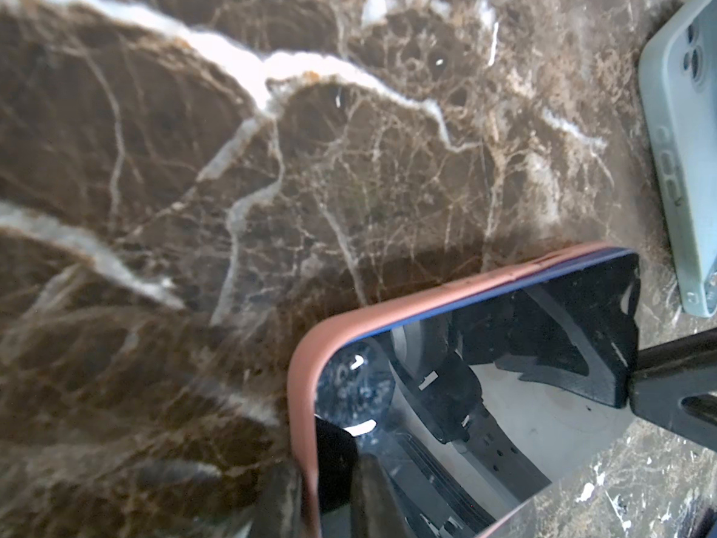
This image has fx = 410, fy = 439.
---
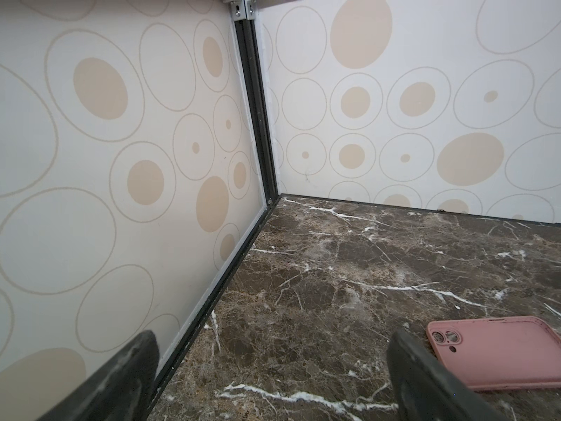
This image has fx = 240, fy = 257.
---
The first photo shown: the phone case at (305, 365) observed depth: 9.0 centimetres.
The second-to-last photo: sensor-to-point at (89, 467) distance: 7.4 centimetres.
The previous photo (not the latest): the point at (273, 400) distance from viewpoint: 9.6 centimetres.
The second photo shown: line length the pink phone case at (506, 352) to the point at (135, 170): 52.0 centimetres.
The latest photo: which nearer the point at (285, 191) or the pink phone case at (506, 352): The pink phone case at (506, 352).
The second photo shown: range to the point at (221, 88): 45.4 centimetres.
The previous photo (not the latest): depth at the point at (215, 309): 8.4 centimetres.
